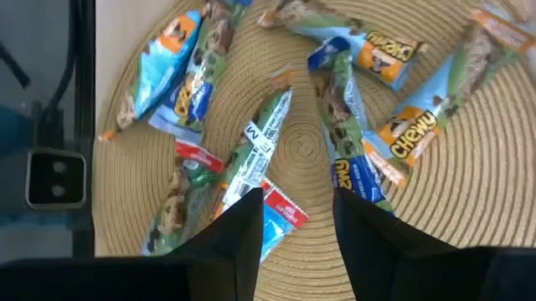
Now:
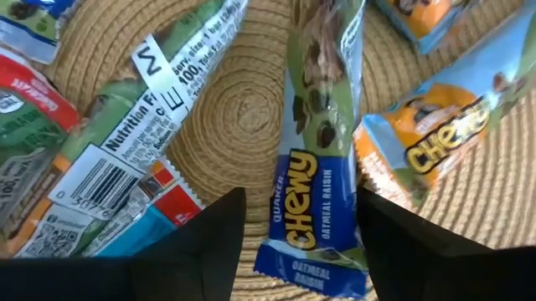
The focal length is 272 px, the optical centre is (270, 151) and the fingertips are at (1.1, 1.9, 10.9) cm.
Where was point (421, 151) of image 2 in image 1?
[398, 146]
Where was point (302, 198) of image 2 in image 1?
[347, 182]
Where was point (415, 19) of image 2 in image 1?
[384, 74]
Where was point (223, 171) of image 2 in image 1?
[295, 180]
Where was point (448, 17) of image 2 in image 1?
[404, 68]
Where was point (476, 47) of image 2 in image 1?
[425, 81]
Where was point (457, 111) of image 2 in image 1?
[413, 121]
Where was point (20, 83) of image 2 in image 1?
[193, 154]
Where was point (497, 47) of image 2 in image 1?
[434, 79]
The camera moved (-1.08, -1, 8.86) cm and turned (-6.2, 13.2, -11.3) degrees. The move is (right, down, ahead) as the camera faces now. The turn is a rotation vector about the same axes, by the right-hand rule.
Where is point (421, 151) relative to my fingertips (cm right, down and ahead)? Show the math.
Same point in image 1: (398, 146)
Lens distortion: small
Corrected for the turn = (398, 146) rotated by (6.2, -13.2, 11.3) degrees = (330, 136)
Disparity in x = 330 − 421 = -91 px
Pixels from centre = 330 − 270 = 60 px
Depth = (focal length × move right − pixels from centre × move ahead) / disparity = (272 × (-1.08) − 60 × 8.86) / (-91) = (-293.76 − 531.6) / (-91) = -825.36 / (-91) = 9.1 cm
Right of the camera = (x − centre x) × depth / focal length = (421 − 270) × 9.1 / 272 = 5.1 cm
Down from the camera = (y − centre y) × depth / focal length = (151 − 151) × 9.1 / 272 = 0.0 cm
Offset = (right, down, depth) − fingertips = (5.1, 0.0, 9.1) − (1.1, 1.9, 10.9) = (4.0, -1.9, -1.8) cm
If I closed now, would that point be between the fingertips? no
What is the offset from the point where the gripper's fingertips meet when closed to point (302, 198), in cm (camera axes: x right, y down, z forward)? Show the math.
Same point in image 1: (347, 182)
Lens distortion: small
Corrected for the turn = (347, 182) rotated by (6.2, -13.2, 11.3) degrees = (278, 160)
Disparity in y = 160 − 198 = -38 px
Pixels from centre = 160 − 151 = 9 px
Depth = (focal length × move down − pixels from centre × move ahead) / disparity = (272 × (-1) − 9 × 8.86) / (-38) = (-272 − 79.74) / (-38) = -351.74 / (-38) = 9.3 cm
Right of the camera = (x − centre x) × depth / focal length = (302 − 270) × 9.3 / 272 = 1.1 cm
Down from the camera = (y − centre y) × depth / focal length = (198 − 151) × 9.3 / 272 = 1.6 cm
Offset = (right, down, depth) − fingertips = (1.1, 1.6, 9.3) − (1.1, 1.9, 10.9) = (0.0, -0.3, -1.6) cm
If I closed now, would that point be between the fingertips? yes
